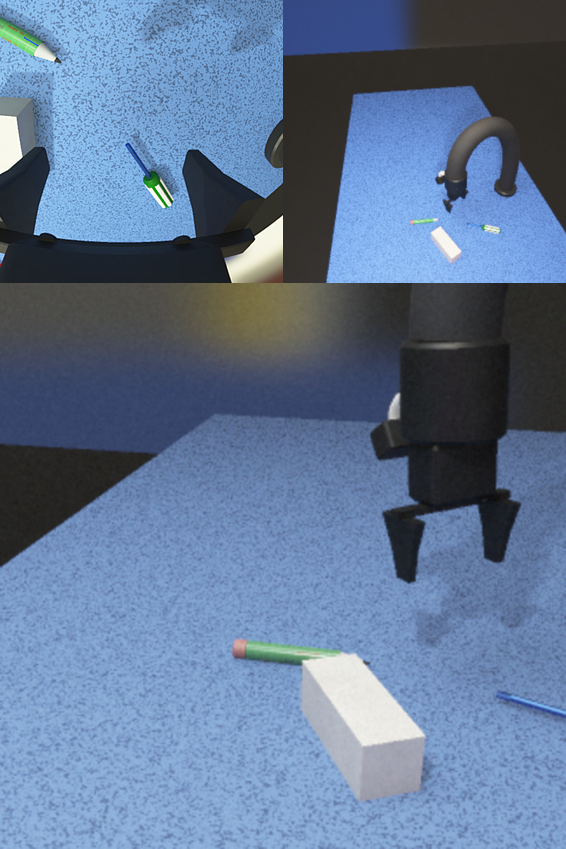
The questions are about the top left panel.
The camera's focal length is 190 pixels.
- Is the marker seen at 9,32 farther from the camera than the block seen at 7,131, or is it the other way around?
- That's the block.
- What's the range from the camera to the screwdriver seen at 153,182? Round it.
- The screwdriver seen at 153,182 sits about 21 centimetres away.
- Determine whether the surface at 252,135 is positioned farther from the camera than the surface at 95,43. Yes or no?
- yes
- Estimate the distance between the camera and the surface at 132,133. Round it.
- Maybe 19 centimetres.
- I'm wondering how far the screwdriver seen at 153,182 is from the block seen at 7,131. Round it.
- ~16 centimetres
- Quick sanity check: the surface at 119,137 more than 10 centimetres out from the camera? Yes or no?
- yes
- Work out how far the surface at 70,122 is from the camera's viewpoint. Round it.
- Around 17 centimetres.
- What depth would a depth sensor at the camera report for the surface at 130,178? Round it.
- Depth: 23 centimetres.
